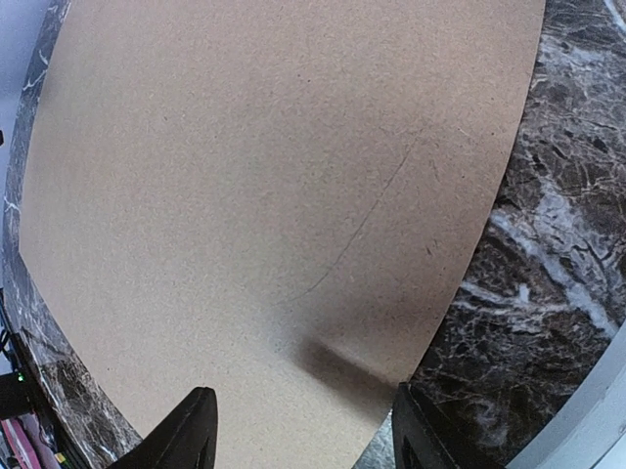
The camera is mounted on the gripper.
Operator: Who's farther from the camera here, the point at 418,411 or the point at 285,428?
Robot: The point at 285,428
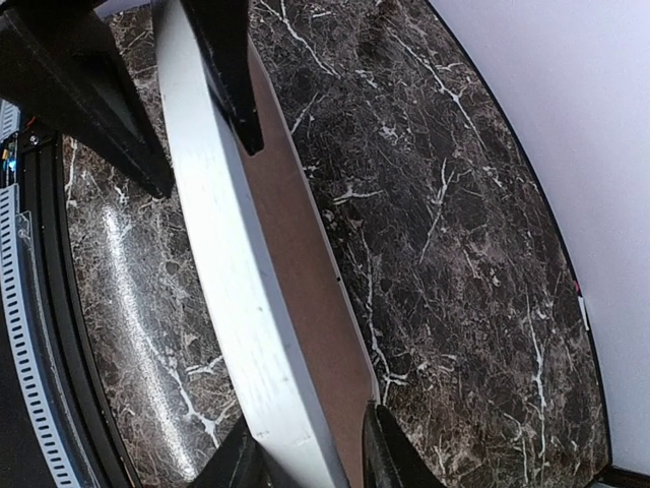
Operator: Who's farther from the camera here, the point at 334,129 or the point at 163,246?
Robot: The point at 334,129
